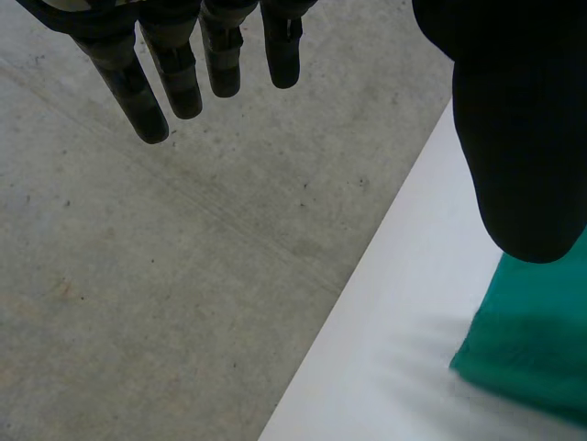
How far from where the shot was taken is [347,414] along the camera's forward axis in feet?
1.30

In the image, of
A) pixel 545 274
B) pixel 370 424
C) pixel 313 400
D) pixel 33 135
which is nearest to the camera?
pixel 545 274

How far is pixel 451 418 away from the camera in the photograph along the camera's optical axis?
266 millimetres

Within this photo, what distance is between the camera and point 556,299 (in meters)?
0.24

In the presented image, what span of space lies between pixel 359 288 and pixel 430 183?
0.21 metres

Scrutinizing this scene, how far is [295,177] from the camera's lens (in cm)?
70.0

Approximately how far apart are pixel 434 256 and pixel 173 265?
426 mm

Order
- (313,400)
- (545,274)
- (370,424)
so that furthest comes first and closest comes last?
(313,400) → (370,424) → (545,274)

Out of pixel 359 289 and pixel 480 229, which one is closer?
pixel 480 229

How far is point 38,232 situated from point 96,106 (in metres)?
0.24

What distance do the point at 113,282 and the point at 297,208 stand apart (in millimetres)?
347

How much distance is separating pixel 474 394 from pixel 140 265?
532 millimetres

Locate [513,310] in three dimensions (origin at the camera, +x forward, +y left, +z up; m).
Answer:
(0.272, -0.166, -0.066)

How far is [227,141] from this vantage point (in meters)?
0.68

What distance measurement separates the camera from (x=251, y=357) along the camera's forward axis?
629 millimetres

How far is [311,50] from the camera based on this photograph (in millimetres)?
753

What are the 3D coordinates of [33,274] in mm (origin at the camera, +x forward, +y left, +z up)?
(576, 421, -82)

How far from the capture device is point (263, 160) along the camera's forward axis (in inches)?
27.24

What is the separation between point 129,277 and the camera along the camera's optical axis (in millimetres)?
607

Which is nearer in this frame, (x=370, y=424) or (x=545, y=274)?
(x=545, y=274)

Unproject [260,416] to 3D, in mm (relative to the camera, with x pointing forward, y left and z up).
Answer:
(616, 58, -332)

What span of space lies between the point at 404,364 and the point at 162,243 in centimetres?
44.6
